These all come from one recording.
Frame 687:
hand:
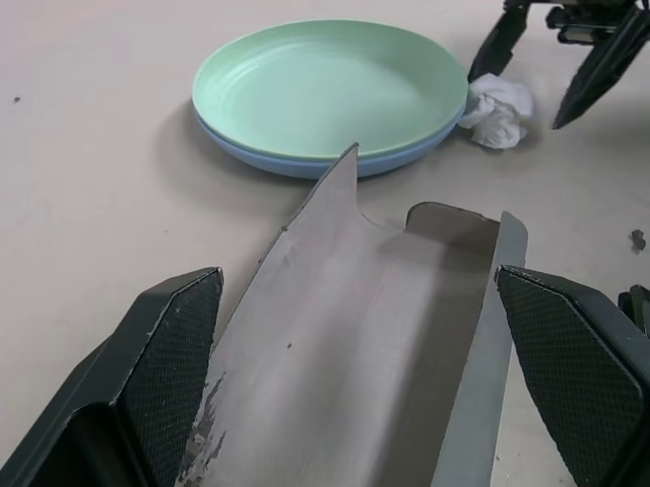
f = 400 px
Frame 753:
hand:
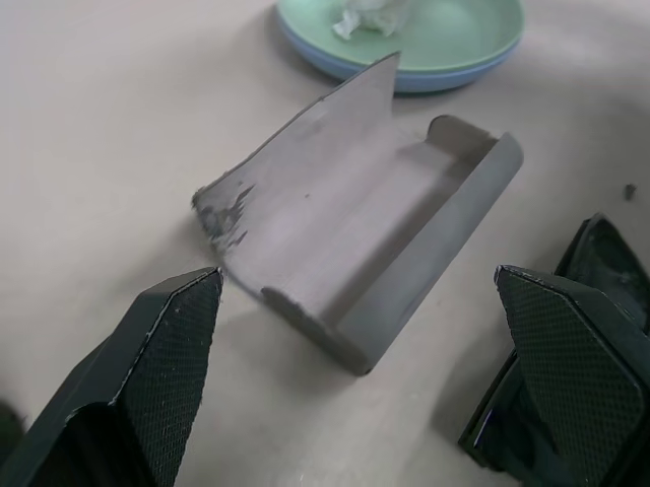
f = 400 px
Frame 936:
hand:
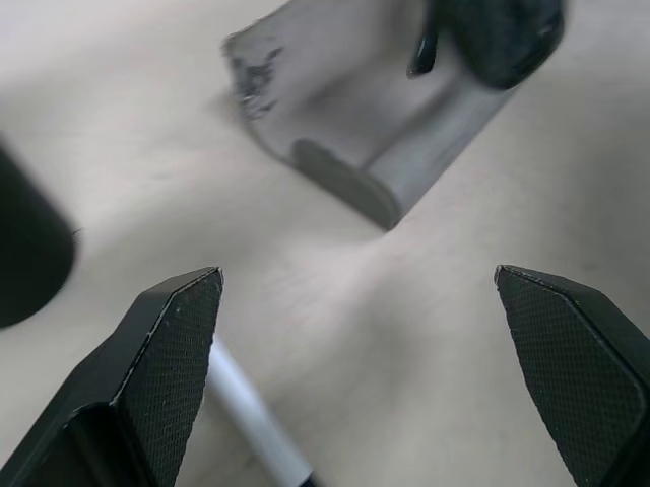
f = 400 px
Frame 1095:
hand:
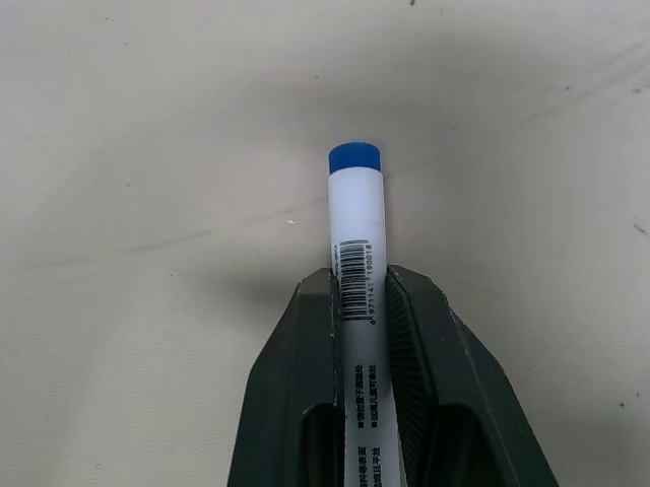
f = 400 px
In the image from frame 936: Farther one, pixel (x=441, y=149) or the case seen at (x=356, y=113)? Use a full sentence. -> Of pixel (x=441, y=149) and the case seen at (x=356, y=113), the more remote from the camera is the case seen at (x=356, y=113).
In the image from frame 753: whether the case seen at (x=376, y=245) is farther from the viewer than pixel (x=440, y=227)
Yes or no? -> Yes
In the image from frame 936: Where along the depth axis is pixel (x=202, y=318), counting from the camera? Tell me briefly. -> The picture puts pixel (x=202, y=318) at a depth of 89 mm.
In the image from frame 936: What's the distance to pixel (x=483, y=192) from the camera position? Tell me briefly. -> From the lens, pixel (x=483, y=192) is about 189 mm away.
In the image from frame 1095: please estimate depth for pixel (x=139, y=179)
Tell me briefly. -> The distance from the camera to pixel (x=139, y=179) is 126 mm.
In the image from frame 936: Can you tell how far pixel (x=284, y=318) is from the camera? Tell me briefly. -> The range from the camera to pixel (x=284, y=318) is 158 mm.
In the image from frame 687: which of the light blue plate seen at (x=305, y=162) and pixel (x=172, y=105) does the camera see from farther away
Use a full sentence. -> Comparing how far the light blue plate seen at (x=305, y=162) and pixel (x=172, y=105) are from the camera, the farther is pixel (x=172, y=105).
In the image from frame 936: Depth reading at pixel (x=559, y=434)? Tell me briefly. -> In camera coordinates, pixel (x=559, y=434) has a depth of 76 mm.
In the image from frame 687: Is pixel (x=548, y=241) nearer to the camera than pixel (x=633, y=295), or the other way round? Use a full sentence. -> In the depth comparison of pixel (x=633, y=295) and pixel (x=548, y=241), the closer one is pixel (x=633, y=295).
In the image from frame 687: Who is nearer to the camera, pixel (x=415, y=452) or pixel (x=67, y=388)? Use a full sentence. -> Between pixel (x=415, y=452) and pixel (x=67, y=388), the one closer to the camera is pixel (x=67, y=388).
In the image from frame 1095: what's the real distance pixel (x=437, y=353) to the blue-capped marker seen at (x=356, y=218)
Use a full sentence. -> The real-world distance between pixel (x=437, y=353) and the blue-capped marker seen at (x=356, y=218) is approximately 41 mm.
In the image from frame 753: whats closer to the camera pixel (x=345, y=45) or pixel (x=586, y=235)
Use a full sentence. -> Looking at pixel (x=345, y=45) and pixel (x=586, y=235), what sits nearer the lens is pixel (x=586, y=235).
